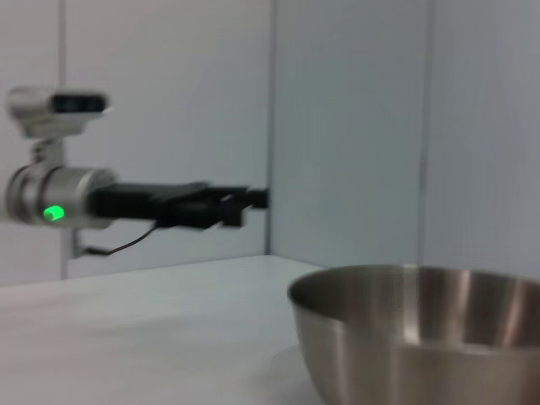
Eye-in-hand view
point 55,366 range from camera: 19 in
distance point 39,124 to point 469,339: 17 in
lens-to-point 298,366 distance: 19 in
